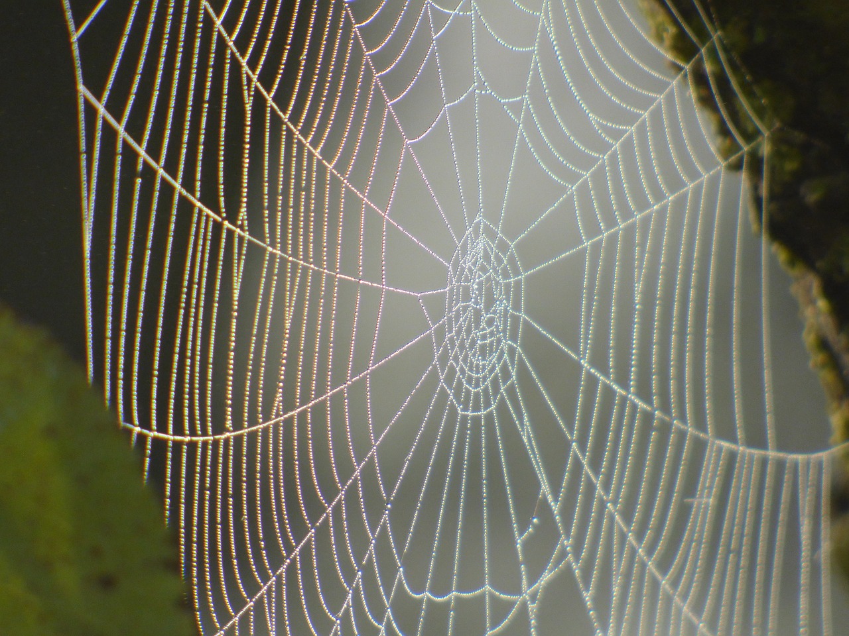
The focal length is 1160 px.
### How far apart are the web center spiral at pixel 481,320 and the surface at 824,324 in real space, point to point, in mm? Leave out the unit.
65

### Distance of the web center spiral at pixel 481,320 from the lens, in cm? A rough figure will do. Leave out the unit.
22

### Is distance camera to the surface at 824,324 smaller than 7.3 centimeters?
No

